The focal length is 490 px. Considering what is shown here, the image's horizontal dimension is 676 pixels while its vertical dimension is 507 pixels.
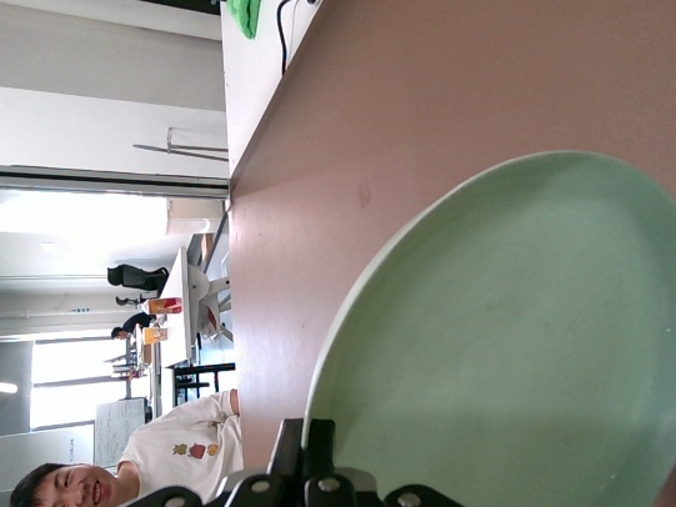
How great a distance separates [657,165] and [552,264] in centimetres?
10.3

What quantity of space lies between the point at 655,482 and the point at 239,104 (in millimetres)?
1021

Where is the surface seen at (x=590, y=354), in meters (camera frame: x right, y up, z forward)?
(0.099, -0.039, 0.188)

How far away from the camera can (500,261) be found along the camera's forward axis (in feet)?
0.555

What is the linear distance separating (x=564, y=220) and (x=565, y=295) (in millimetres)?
30

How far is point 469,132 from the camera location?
35.5 centimetres

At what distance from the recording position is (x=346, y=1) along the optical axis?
54.8 cm

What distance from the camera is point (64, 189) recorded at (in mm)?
1059

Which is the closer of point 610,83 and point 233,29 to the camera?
point 610,83

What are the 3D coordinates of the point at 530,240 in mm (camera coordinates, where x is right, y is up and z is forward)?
(67, 5, 168)

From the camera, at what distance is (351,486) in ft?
0.383

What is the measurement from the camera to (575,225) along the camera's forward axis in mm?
169

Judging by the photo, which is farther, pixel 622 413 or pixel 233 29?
pixel 233 29

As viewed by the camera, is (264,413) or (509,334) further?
(264,413)

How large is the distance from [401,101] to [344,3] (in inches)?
7.66

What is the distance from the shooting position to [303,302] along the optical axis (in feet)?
2.230

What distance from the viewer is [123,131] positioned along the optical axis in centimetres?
238.4

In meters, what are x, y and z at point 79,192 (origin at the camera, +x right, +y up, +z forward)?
(-0.578, 0.135, 1.076)

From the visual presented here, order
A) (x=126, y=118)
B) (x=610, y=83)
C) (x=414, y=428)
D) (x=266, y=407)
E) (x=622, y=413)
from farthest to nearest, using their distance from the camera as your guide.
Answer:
1. (x=126, y=118)
2. (x=266, y=407)
3. (x=610, y=83)
4. (x=622, y=413)
5. (x=414, y=428)

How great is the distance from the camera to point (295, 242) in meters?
0.714

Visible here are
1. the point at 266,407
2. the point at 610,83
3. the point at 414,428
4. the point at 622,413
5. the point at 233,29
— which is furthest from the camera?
the point at 233,29

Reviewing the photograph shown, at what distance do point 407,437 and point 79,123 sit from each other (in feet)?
8.387

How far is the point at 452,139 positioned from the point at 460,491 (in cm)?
26.4
